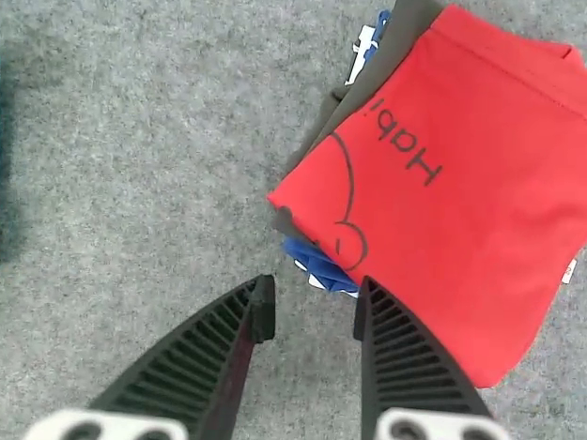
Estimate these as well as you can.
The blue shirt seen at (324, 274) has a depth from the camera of 252mm.
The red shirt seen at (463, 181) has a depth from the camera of 226mm.
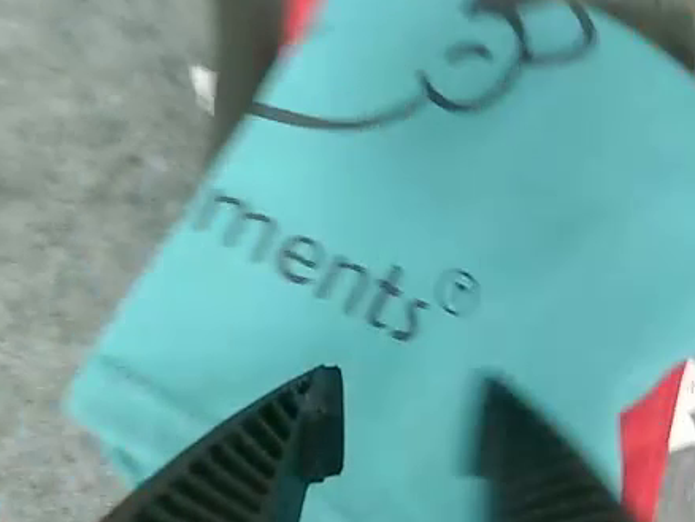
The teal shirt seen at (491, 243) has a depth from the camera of 200mm.
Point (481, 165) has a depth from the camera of 202mm.
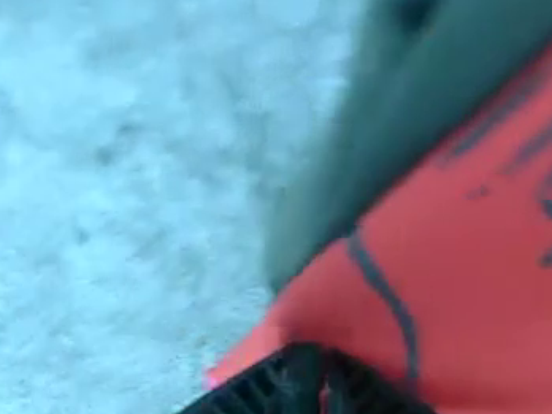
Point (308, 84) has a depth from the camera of 144mm.
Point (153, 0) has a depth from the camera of 143mm.
